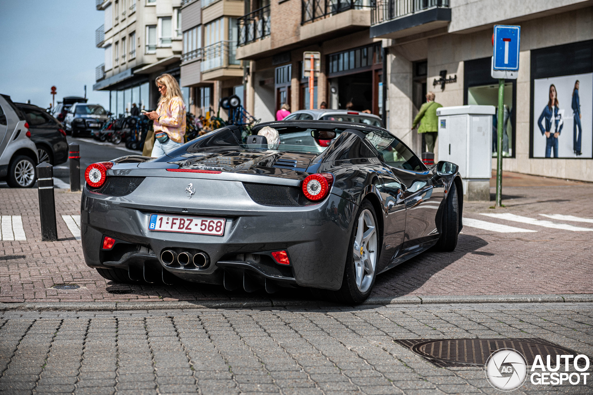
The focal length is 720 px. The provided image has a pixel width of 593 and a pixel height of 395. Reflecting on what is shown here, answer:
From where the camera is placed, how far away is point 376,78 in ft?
87.7

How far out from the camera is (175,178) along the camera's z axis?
4.87 metres

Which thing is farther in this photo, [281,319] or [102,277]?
[102,277]

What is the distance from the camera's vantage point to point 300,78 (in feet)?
107

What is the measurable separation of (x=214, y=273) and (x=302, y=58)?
2820 cm

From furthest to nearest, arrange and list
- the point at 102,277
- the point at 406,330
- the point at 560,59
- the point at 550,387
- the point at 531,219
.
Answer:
the point at 560,59
the point at 531,219
the point at 102,277
the point at 406,330
the point at 550,387

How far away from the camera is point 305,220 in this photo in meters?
4.59

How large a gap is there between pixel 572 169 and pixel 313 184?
15.7 m

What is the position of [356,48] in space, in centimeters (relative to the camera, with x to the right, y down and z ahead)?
(229, -573, 2783)

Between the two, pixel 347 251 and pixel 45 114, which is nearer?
pixel 347 251

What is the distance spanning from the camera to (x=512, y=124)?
2070 cm

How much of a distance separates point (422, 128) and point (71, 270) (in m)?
11.9

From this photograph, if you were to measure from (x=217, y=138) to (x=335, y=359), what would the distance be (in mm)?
2729

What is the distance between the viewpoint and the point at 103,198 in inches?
198

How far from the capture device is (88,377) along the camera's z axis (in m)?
3.47

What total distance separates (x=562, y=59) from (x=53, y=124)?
502 inches

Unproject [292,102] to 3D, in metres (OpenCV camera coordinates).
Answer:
(-0.19, -4.38, 33.38)

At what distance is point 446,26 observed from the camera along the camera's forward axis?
22375 millimetres

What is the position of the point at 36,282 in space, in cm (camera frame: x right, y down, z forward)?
(-205, 67, 571)

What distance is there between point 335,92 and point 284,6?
475 cm

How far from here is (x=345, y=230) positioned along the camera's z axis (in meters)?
4.76

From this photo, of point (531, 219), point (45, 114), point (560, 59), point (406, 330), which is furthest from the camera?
point (560, 59)

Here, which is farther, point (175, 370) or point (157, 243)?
point (157, 243)
